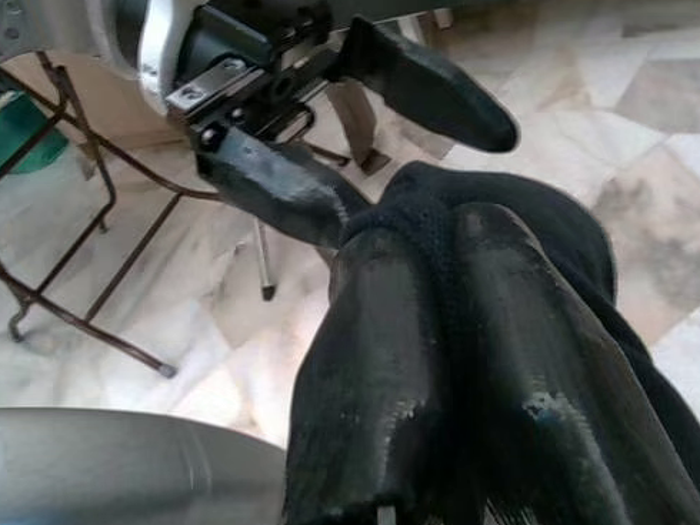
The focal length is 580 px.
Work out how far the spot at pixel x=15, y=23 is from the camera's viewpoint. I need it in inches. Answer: 8 in
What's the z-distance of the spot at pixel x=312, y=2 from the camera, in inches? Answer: 8 in
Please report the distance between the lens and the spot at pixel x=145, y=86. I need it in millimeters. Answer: 194 mm
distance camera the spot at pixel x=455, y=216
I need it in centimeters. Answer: 9 cm
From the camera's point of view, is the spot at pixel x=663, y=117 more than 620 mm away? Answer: yes
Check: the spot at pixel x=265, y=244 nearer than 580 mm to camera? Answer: no
